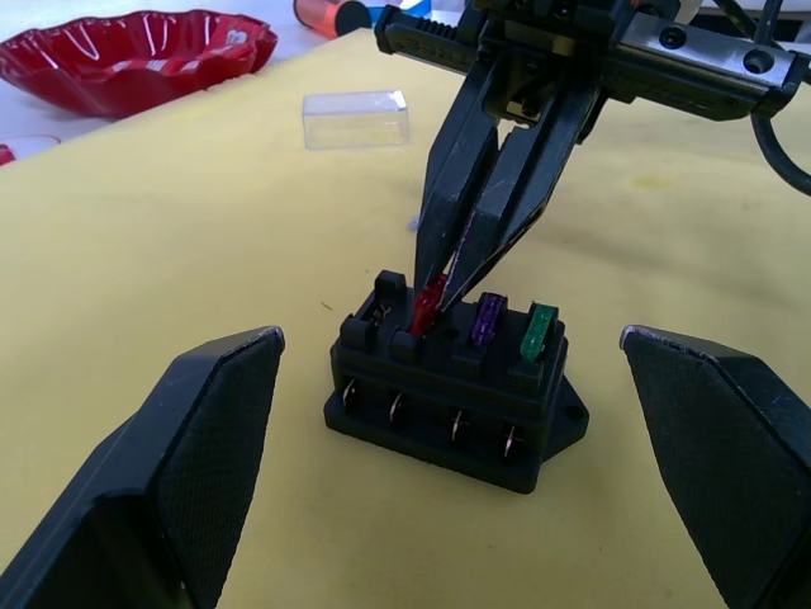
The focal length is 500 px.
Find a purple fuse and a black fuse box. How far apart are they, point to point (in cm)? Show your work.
Purple fuse: pixel (491, 303), depth: about 13.9 cm
Black fuse box: pixel (483, 412), depth: about 13.2 cm
Difference in the image plane: about 2.9 cm
Depth difference = 13.9 - 13.2 = 0.7 cm
Straight-line distance = sqrt(difference in the image plane^2 + depth difference^2) = sqrt(2.9^2 + 0.7^2) = 3.0 cm
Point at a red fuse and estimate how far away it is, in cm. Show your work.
Position in the image: (428, 298)
Opposite edges: (417, 335), (433, 283)
Size in the image = sqrt((433 - 417)^2 + (335 - 283)^2) = 54 px
Actual size: about 1.6 cm
Distance = focal length * actual size / size in the image = 500 * 1.6 / 54 = 14.8 cm
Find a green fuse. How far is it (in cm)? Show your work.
Position in the image: (541, 316)
Opposite edges: (526, 362), (545, 305)
Size in the image = sqrt((545 - 526)^2 + (362 - 305)^2) = 60 px
Actual size: about 1.6 cm
Distance = focal length * actual size / size in the image = 500 * 1.6 / 60 = 13.3 cm
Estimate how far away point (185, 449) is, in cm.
6.2
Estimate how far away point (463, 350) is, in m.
0.135
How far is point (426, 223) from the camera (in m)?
0.144
